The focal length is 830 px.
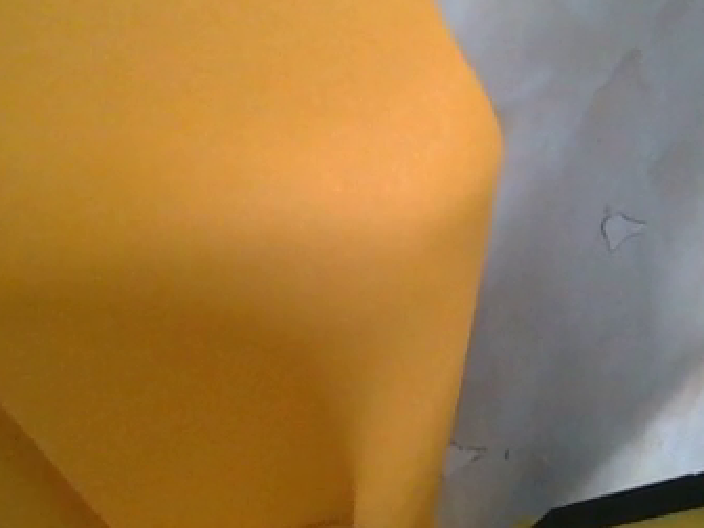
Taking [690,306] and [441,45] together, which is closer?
[441,45]

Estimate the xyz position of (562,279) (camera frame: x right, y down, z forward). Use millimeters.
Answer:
(35, 3, 135)

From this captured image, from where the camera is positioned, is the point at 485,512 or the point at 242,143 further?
the point at 485,512

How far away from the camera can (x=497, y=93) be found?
0.370 feet

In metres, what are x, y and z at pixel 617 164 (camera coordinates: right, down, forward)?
(0.045, -0.017, 0.141)

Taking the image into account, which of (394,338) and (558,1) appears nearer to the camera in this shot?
(394,338)

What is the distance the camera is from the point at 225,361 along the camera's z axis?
7.9 centimetres

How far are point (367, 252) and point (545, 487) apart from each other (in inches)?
3.04

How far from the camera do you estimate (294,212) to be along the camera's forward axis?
0.271ft

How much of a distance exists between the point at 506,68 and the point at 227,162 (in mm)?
51

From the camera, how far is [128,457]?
0.08 metres

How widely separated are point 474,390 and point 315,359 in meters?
0.04

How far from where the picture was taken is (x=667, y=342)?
0.17m

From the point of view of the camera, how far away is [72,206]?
0.07 m

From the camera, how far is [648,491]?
119 mm

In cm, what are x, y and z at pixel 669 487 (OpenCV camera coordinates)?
(4.6, 3.2, 11.8)

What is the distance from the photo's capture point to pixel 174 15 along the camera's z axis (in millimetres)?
73

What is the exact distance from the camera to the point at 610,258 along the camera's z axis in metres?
0.15

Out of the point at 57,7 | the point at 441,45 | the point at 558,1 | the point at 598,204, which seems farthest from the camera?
the point at 598,204

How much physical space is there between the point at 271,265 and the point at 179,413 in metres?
0.02

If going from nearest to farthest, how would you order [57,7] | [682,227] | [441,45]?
[57,7], [441,45], [682,227]

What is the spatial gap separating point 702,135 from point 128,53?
129 mm
